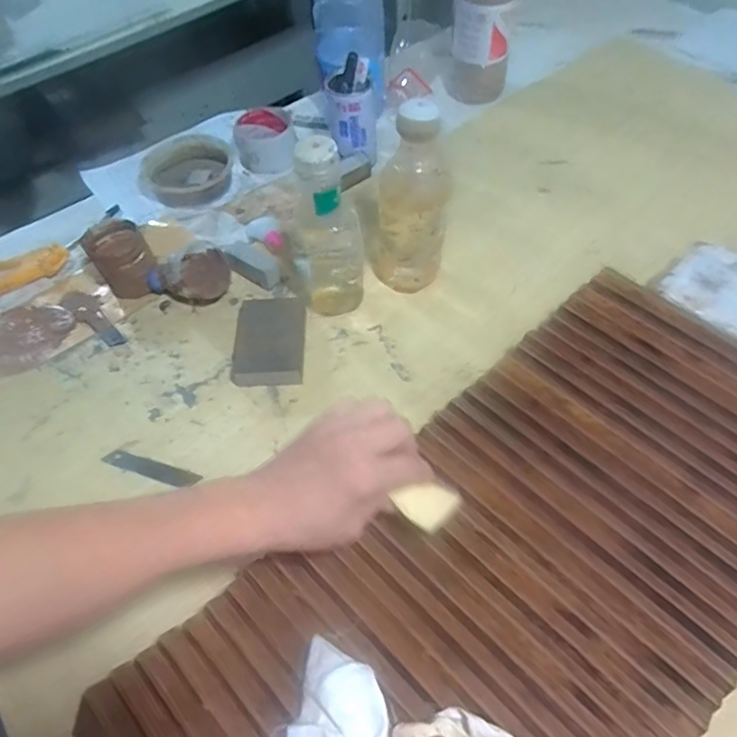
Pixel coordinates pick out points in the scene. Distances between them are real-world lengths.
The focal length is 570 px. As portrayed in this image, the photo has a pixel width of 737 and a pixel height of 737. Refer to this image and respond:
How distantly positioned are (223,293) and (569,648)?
501mm

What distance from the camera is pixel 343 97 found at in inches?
28.38

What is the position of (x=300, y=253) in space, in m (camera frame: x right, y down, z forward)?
(-0.068, -0.114, 0.567)

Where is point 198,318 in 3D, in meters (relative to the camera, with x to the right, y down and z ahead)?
(-0.197, -0.058, 0.659)

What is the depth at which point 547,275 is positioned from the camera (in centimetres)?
65.0

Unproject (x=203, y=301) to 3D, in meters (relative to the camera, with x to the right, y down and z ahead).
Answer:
(-0.193, -0.079, 0.668)

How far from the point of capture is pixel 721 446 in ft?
1.557

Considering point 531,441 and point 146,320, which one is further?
point 146,320

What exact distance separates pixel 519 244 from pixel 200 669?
0.542 m

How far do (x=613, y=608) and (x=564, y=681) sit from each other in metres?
0.065

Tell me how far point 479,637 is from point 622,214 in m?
0.532

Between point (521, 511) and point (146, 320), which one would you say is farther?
point (146, 320)

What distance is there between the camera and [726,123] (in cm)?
77.5

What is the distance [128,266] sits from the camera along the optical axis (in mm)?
657

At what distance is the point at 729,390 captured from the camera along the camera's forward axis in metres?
0.504

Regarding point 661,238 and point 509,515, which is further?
point 661,238

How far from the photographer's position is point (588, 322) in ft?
1.810

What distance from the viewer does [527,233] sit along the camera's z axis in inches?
27.12

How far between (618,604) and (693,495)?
0.361ft

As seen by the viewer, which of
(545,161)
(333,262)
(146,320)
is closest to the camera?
(333,262)

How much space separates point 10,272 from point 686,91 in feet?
3.128

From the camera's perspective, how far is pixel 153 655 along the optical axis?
1.329 ft

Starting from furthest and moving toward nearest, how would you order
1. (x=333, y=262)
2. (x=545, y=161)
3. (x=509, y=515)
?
(x=545, y=161)
(x=333, y=262)
(x=509, y=515)
